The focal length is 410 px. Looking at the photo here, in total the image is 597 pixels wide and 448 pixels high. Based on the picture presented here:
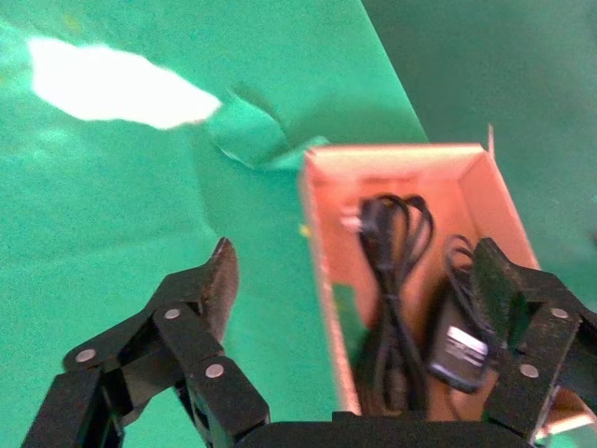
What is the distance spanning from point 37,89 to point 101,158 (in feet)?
0.298

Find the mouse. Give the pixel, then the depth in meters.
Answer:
(457,338), 0.328 meters

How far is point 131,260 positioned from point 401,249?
231 millimetres

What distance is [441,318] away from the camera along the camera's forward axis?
13.24 inches

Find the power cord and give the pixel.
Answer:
(391, 279)

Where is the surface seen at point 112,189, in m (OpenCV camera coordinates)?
(-0.154, -0.028, 0.350)

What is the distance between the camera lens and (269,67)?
0.455 m

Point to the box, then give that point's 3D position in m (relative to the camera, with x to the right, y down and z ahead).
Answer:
[480,201], at (0.189, -0.024, 0.409)

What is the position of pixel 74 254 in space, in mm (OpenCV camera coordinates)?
(-169, 23, 319)

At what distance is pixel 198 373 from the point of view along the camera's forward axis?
3.30 inches

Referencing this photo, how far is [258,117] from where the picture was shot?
1.355 feet

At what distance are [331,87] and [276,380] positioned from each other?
320 millimetres

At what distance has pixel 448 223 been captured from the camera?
408mm

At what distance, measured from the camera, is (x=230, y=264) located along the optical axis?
5.49 inches

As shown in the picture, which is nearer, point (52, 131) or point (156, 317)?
point (156, 317)

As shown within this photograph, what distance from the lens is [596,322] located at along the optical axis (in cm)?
9.6

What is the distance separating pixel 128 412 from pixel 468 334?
0.979ft

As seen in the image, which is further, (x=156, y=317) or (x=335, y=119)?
(x=335, y=119)

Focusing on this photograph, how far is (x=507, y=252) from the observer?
37.5cm

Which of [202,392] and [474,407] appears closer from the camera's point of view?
[202,392]
